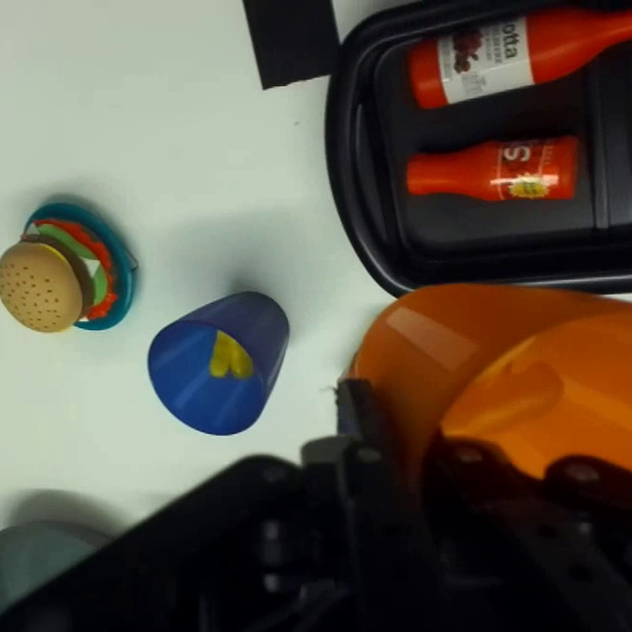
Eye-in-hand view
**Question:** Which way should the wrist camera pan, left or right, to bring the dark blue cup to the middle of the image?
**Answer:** left

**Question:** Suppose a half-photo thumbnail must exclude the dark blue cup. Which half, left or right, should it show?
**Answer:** right

